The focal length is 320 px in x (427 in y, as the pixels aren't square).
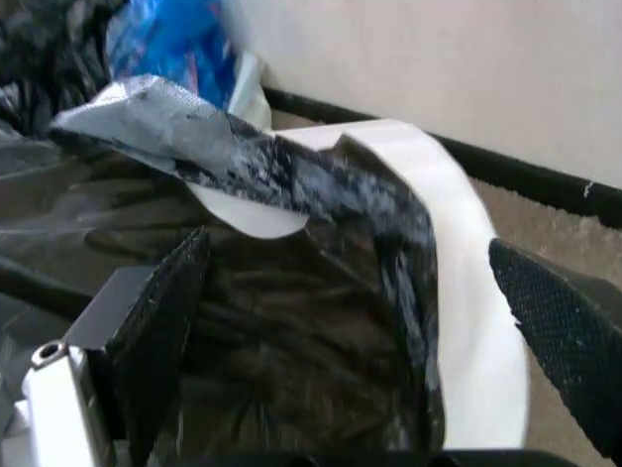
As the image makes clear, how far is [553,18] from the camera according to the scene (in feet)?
1.109

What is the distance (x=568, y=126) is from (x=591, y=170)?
2.32 inches

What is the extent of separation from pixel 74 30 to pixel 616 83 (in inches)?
37.14

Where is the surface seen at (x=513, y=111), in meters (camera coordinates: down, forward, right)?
(-0.124, 0.438, 0.275)

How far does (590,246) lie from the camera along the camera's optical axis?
441 mm

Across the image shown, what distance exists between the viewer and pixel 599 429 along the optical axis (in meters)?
0.075

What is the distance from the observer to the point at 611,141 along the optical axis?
0.379 meters

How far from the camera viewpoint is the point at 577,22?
1.073ft

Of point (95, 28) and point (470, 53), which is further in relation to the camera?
point (95, 28)

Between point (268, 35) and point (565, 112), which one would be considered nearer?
point (565, 112)

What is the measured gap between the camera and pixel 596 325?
0.075m

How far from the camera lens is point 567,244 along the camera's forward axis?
454mm

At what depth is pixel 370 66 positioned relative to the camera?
1.833 feet

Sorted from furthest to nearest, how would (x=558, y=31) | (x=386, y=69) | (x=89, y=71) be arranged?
(x=89, y=71) > (x=386, y=69) > (x=558, y=31)

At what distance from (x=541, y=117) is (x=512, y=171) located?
0.087 metres

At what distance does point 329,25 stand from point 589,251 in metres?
0.470

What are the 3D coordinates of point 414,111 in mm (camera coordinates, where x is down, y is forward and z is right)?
(-160, 562, 180)

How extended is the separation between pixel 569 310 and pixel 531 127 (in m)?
0.438

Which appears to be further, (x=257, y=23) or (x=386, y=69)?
(x=257, y=23)

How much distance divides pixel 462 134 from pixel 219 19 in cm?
56.5

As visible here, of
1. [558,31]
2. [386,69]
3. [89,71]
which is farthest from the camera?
[89,71]

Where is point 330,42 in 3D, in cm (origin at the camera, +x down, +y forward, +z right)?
(-26.1, 58.4, 3.4)

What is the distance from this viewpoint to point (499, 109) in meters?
0.449
